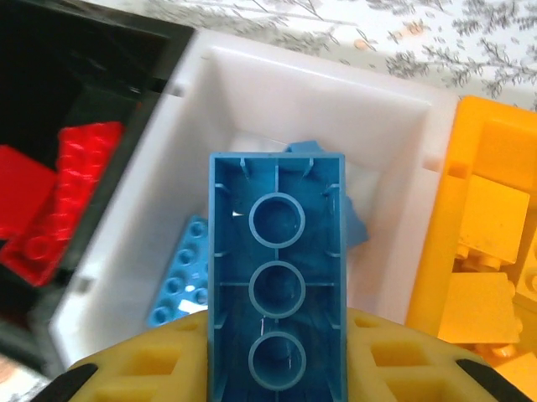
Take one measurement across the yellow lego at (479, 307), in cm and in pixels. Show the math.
Real size ≈ 3.1 cm
Endpoints: (479, 273), (479, 342)
Size in pixels = 342 - 273 = 69 px
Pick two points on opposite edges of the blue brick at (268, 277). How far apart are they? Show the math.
Real size ≈ 3.0 cm
Endpoints: (210, 277), (345, 277)
Size in pixels = 345 - 210 = 135 px
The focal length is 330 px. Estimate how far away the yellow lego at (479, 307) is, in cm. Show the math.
Distance = focal length · real size / size in pixels = 330 · 3.1 / 69 = 14.8 cm
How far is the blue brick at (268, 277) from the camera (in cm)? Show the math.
Distance = focal length · real size / size in pixels = 330 · 3.0 / 135 = 7.3 cm
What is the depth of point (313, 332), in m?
0.078
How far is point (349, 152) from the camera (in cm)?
18.9
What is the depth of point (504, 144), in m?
0.138
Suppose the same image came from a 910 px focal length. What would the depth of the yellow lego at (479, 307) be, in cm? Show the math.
Distance = focal length · real size / size in pixels = 910 · 3.1 / 69 = 40.9 cm
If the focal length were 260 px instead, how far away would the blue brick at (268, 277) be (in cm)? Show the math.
Distance = focal length · real size / size in pixels = 260 · 3.0 / 135 = 5.8 cm
